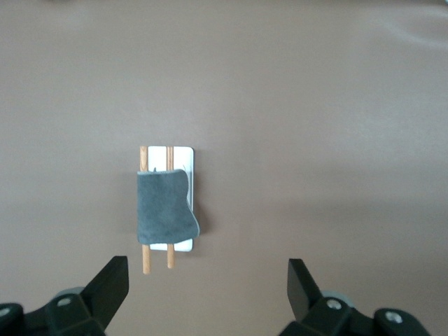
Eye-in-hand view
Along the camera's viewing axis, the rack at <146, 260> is 515 mm out.
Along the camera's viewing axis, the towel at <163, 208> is 512 mm out.
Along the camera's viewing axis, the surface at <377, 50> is 577 mm out.
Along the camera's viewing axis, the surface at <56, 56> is 626 mm out.
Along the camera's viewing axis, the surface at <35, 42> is 627 mm out.
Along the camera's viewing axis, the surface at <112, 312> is 130 mm out.
